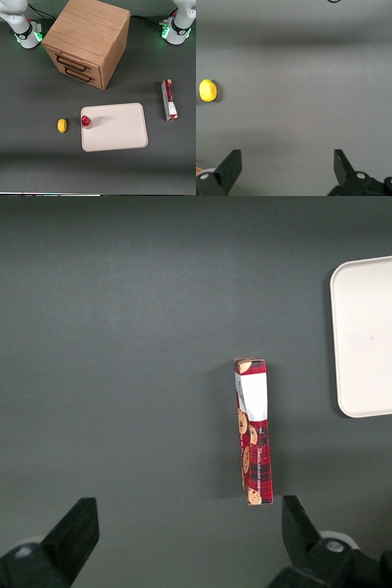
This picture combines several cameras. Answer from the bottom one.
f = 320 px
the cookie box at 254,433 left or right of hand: Right
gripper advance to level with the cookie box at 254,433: 32 cm
